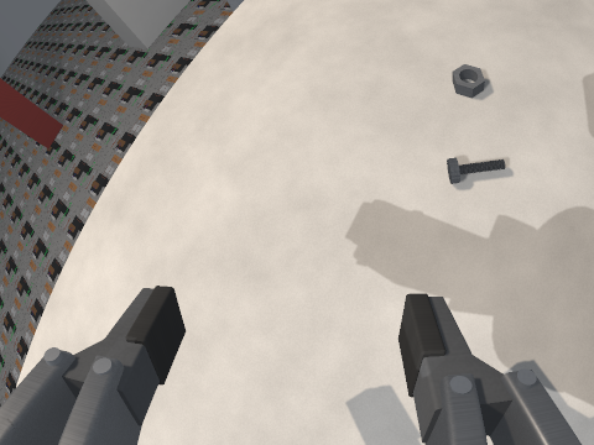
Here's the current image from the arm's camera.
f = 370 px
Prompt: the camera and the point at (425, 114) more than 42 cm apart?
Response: No.

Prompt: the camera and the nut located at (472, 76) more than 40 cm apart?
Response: No.

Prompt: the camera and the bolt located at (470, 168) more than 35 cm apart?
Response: No.

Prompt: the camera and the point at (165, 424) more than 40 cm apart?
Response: No.

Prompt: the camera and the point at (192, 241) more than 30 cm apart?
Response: No.

